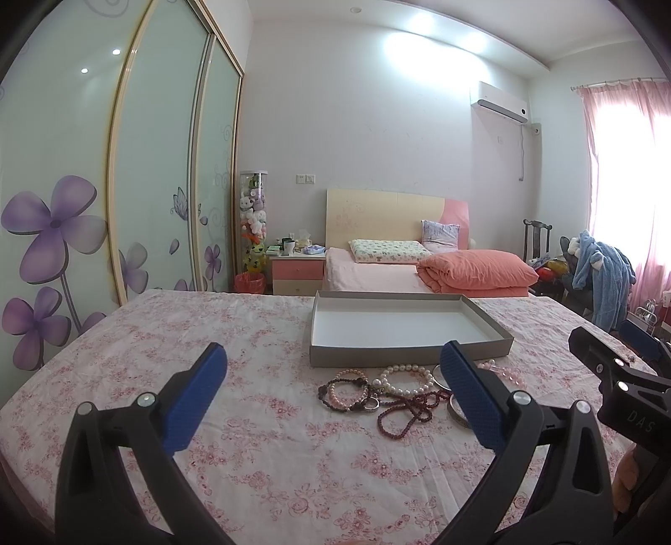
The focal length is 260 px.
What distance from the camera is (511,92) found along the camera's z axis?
6.695 ft

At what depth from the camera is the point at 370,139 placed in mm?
2195

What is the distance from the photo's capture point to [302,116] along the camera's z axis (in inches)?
82.10

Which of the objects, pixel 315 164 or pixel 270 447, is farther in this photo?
pixel 315 164

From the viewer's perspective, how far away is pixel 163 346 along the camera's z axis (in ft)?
1.086

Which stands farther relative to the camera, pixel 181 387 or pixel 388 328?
pixel 388 328

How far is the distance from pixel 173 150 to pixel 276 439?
1.496 m

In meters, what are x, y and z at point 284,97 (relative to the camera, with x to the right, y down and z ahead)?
(-0.471, -1.674, 2.010)

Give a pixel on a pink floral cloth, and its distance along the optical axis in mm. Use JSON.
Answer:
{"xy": [252, 440], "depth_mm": 202}

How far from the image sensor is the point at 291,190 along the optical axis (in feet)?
7.471

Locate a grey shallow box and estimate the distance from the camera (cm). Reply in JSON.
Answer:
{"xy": [409, 355], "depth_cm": 32.6}

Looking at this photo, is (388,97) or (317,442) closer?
(317,442)

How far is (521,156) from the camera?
2309 mm

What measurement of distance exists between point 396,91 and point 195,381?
2805 mm

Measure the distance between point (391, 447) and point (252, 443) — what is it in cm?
13.4

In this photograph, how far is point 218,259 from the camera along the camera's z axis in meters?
1.944

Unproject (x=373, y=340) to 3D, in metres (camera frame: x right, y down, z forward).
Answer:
(0.063, 0.107, 0.402)

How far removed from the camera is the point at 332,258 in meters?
2.093

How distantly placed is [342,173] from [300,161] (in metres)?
0.410

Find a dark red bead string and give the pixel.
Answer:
[405,413]

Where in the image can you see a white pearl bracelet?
(405, 380)
